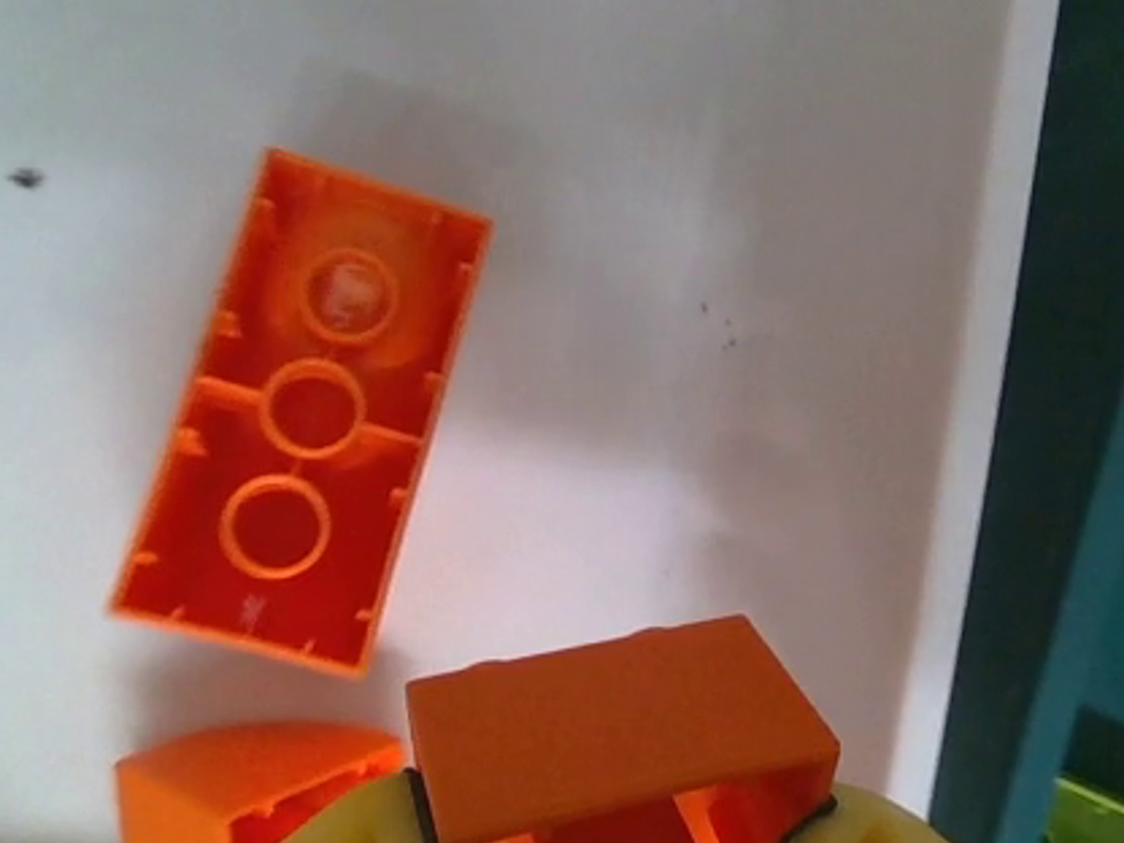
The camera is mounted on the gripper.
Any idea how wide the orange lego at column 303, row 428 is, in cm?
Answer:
3.0 centimetres
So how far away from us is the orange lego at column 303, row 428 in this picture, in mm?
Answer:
136 millimetres
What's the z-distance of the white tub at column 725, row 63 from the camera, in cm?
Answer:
15.8 centimetres
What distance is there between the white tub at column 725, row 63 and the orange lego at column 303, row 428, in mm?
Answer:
83 millimetres
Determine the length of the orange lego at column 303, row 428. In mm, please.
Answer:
62 millimetres
